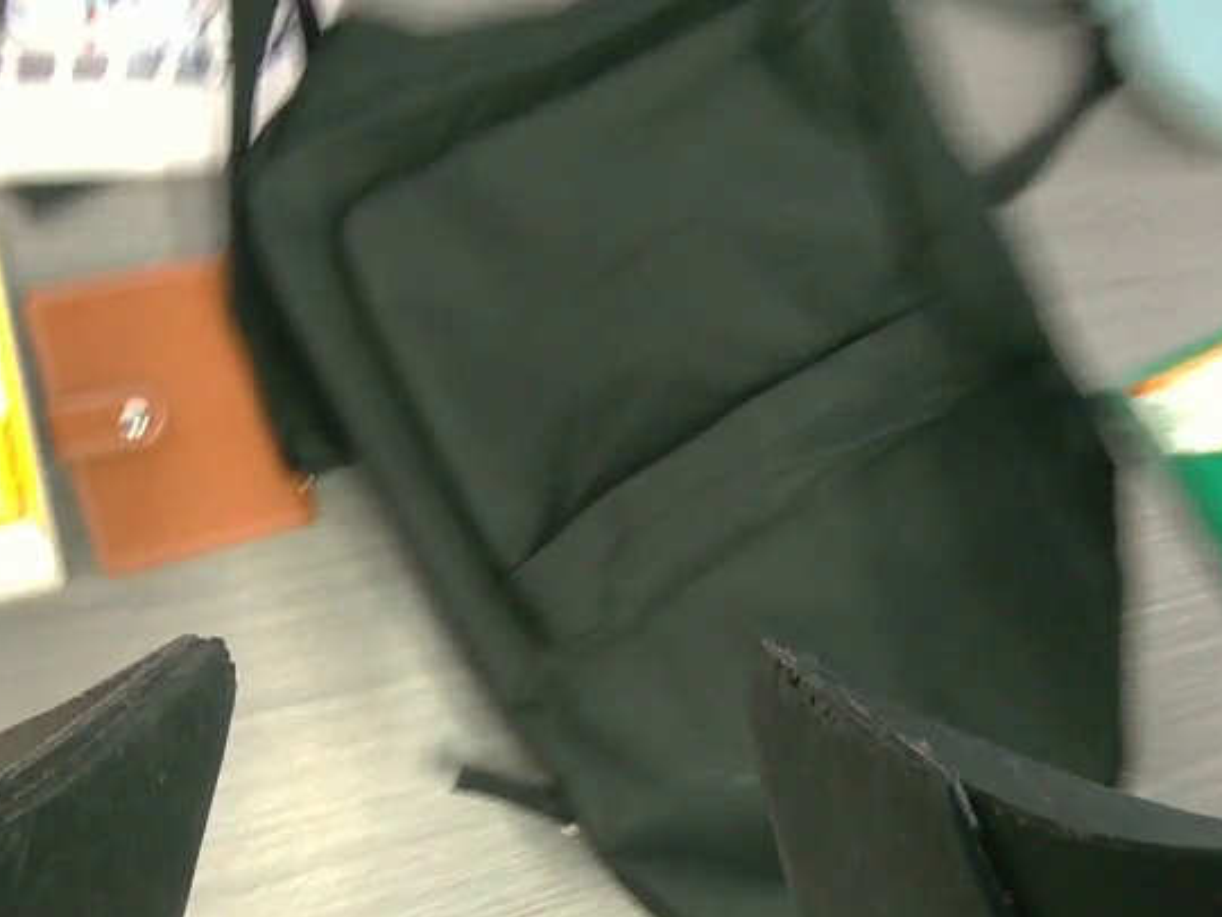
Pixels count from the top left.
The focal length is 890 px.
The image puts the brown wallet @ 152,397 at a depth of 32 cm.
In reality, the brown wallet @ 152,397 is 7 cm wide.
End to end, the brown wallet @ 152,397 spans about 10 cm.
